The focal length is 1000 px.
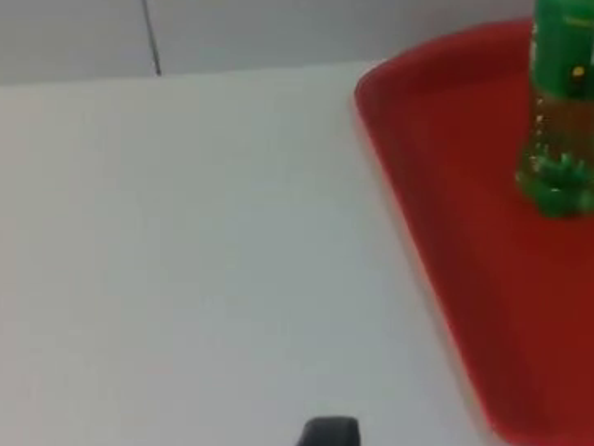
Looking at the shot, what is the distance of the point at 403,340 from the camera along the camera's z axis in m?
0.564

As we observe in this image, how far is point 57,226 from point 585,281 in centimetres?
33.2

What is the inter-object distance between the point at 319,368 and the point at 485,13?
338 mm

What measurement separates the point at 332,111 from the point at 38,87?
224 mm

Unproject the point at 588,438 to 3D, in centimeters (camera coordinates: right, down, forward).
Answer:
(14.5, 10.7, 49.1)

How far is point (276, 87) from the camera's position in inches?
29.88

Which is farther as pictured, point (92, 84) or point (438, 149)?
point (92, 84)

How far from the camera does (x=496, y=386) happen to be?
531 mm

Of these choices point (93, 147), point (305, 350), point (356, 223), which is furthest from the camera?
point (93, 147)

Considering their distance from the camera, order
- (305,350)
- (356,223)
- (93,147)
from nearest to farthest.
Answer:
(305,350)
(356,223)
(93,147)

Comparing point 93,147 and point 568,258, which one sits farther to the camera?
point 93,147

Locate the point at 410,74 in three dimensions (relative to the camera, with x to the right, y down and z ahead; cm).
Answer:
(8.4, -11.0, 73.3)

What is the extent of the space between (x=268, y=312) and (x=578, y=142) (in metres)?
0.210

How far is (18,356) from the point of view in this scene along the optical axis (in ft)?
1.895

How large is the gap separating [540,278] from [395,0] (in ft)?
0.858

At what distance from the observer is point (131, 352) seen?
57.3 centimetres

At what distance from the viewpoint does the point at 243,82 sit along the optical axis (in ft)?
2.511

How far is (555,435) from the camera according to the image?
49.9cm

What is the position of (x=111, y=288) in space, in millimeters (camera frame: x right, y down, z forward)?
(-110, 39, 612)

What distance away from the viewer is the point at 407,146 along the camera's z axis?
0.692 m

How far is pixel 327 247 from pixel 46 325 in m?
0.170

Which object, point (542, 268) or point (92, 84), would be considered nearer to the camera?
point (542, 268)

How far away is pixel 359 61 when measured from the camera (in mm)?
776
